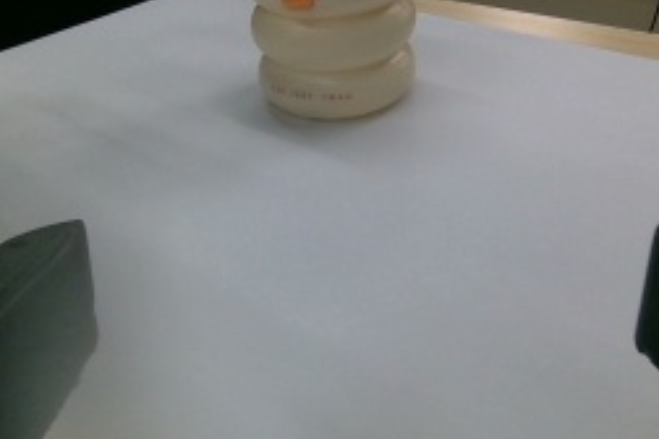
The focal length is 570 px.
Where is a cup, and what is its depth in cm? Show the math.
Pixel: (336, 14)
Opposite edges: (252, 20), (414, 20)
Span in pixels = 414 - 252 = 162 px
Real span ≈ 9.6 cm
Distance = focal length · real span / span in pixels = 570 · 9.6 / 162 = 33.8 cm
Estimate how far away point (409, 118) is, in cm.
34.4
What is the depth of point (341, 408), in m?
0.190
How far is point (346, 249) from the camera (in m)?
0.255
